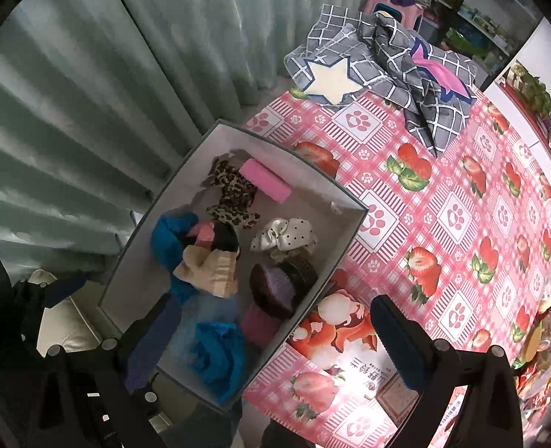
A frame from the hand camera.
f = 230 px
the point at <402, 390> depth	18cm
the point at <224, 46> depth	58cm
more distant of the point at <426, 163> / the point at <111, 213>	the point at <111, 213>
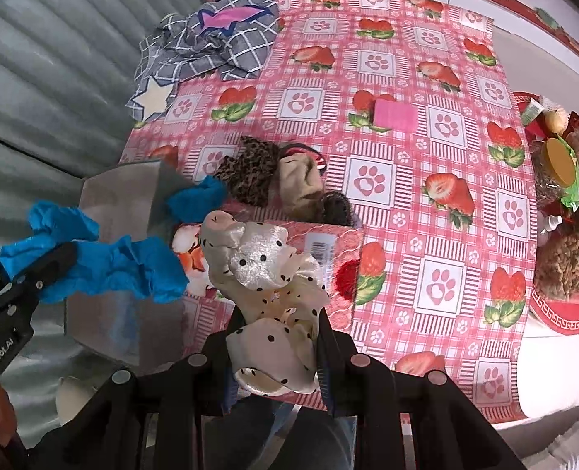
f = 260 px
the point at <430, 140> depth	33cm
the point at <300, 430> depth	36cm
more distant of the point at <400, 321> / the point at <127, 99>	the point at <127, 99>
